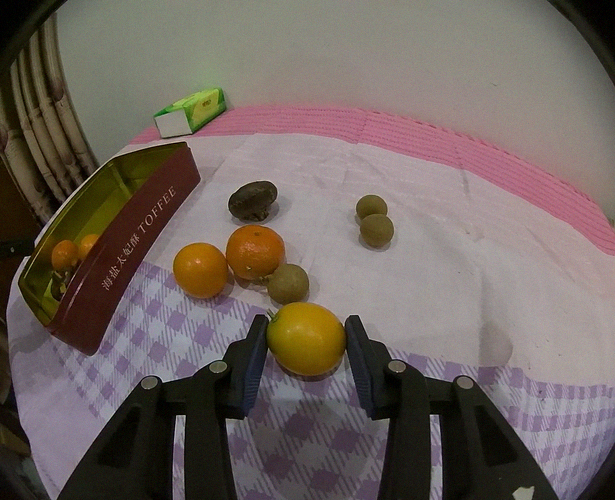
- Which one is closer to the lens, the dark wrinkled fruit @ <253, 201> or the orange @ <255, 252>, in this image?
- Comparing the dark wrinkled fruit @ <253, 201> and the orange @ <255, 252>, the smaller distance from the camera belongs to the orange.
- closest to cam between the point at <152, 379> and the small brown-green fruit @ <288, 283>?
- Of the two, the point at <152, 379> and the small brown-green fruit @ <288, 283>, the one nearest the camera is the point at <152, 379>.
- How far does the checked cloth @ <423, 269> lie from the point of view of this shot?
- Looking through the camera, the checked cloth @ <423, 269> is about 15.8 cm away.
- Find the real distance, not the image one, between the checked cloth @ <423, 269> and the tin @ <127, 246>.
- The segment joining the checked cloth @ <423, 269> and the tin @ <127, 246> has a length of 23.9 cm.
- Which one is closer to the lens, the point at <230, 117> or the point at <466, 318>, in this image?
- Between the point at <466, 318> and the point at <230, 117>, the nearer to the camera turns out to be the point at <466, 318>.
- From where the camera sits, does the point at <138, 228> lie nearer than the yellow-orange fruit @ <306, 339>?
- no
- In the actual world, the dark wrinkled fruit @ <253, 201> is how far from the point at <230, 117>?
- The segment joining the dark wrinkled fruit @ <253, 201> and the point at <230, 117> has a length of 34.0 cm.
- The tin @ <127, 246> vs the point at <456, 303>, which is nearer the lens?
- When the tin @ <127, 246> and the point at <456, 303> are compared by distance to the camera, the closer is the point at <456, 303>.
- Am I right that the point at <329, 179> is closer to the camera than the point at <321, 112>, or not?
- yes
